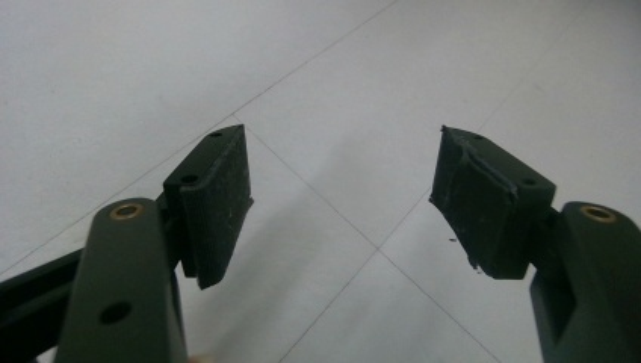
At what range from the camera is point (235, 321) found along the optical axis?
121mm

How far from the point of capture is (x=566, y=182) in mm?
167

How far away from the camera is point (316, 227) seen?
0.460ft

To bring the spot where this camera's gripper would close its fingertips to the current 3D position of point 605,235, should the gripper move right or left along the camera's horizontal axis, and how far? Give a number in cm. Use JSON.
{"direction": "right", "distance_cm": 5.2}

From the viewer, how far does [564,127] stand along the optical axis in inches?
7.20

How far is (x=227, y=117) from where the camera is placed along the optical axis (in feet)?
0.517

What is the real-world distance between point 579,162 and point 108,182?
0.757 ft

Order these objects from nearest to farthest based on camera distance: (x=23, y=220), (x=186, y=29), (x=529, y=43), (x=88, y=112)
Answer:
1. (x=23, y=220)
2. (x=88, y=112)
3. (x=186, y=29)
4. (x=529, y=43)

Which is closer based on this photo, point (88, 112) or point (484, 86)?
point (88, 112)

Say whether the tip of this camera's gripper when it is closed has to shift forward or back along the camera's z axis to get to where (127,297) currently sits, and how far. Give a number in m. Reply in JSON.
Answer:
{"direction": "back", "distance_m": 0.053}

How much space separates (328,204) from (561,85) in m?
0.166

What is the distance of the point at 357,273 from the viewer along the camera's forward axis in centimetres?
13.4

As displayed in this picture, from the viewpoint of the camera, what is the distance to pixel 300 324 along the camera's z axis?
0.123 m

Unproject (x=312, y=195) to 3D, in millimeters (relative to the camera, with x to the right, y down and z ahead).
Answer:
(-4, 6, 146)

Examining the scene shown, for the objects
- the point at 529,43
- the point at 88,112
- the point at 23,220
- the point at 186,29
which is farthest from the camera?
the point at 529,43

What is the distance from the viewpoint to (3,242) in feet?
0.399

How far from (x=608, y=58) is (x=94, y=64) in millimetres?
306

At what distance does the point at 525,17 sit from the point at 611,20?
0.068m

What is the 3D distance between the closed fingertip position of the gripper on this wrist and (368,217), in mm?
46

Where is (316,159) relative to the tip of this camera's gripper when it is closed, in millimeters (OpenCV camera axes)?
(-7, -6, 46)

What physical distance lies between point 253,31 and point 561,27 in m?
0.205

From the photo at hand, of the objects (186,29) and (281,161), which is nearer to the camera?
(281,161)

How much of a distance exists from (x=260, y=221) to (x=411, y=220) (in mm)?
67

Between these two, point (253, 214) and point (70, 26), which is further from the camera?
point (70, 26)

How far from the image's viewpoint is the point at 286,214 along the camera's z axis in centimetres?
14.1

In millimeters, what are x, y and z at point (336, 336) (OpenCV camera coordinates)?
(6, 58, 123)

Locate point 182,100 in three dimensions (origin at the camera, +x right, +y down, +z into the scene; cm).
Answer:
(-6.7, -3.9, 15.8)
